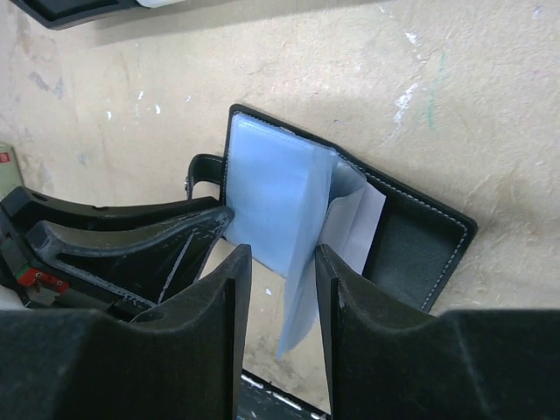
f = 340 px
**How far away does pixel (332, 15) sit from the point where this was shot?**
16.8 cm

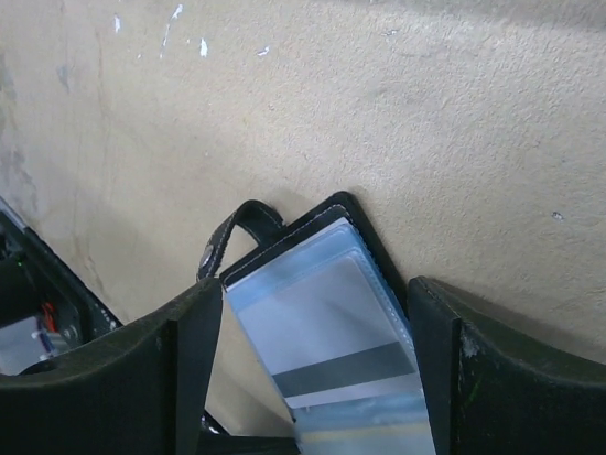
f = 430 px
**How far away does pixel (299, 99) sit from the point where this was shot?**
16.1 cm

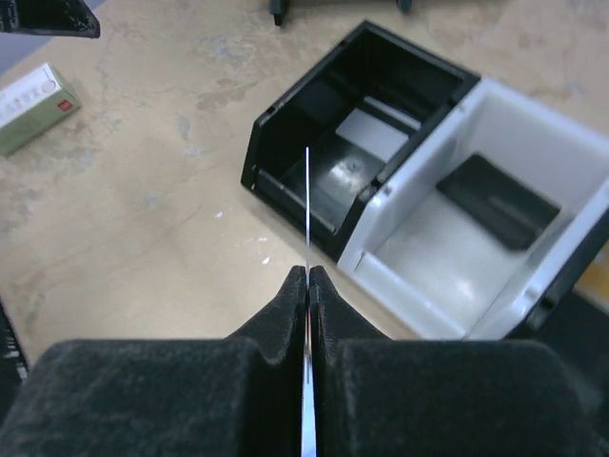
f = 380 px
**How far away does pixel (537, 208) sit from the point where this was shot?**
30.9 cm

